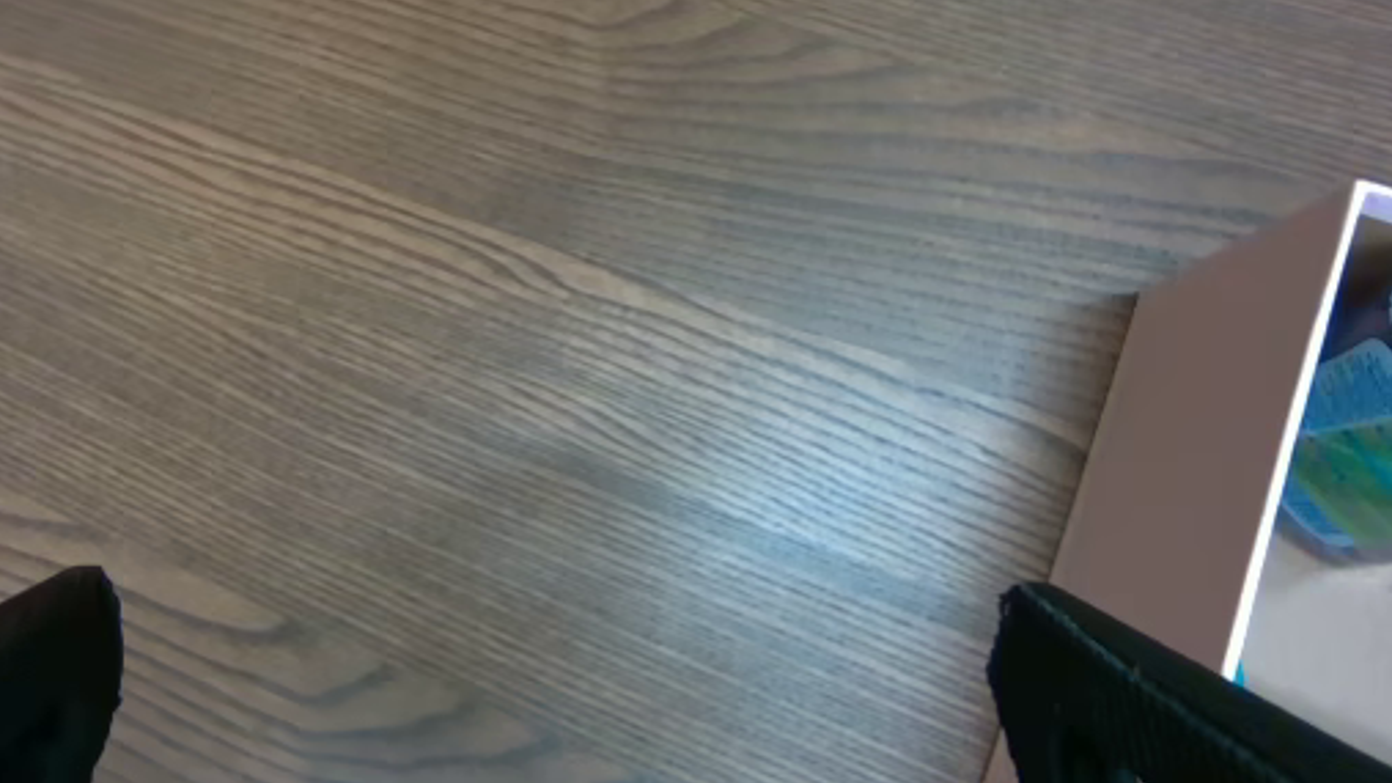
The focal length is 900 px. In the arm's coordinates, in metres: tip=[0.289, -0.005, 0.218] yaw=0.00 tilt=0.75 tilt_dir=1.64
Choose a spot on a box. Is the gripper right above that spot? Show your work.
Box: pixel (1170, 548)
Going straight down, the gripper lands at: (600, 582)
Error right in the picture ~ 0.156 m
Error up in the picture ~ 0.011 m
Picture right, in the arm's axes = (cos(yaw), sin(yaw)) = (cos(0.00), sin(0.00)) = (1.000, 0.000)
Picture up, in the arm's axes = (-sin(yaw), cos(yaw)) = (0.000, 1.000)
Move = error right * picture right + error up * picture up = 0.156 * (1.000, 0.000) + 0.011 * (0.000, 1.000) = (0.156, 0.011) m
New position = tip + move = (0.289, -0.005) + (0.156, 0.011) = (0.445, 0.006) m
Length of the move = sqrt(0.156**2 + 0.011**2) = 0.156 m
Lined up (within 0.02 m)? 0.156 >= 0.02, so no
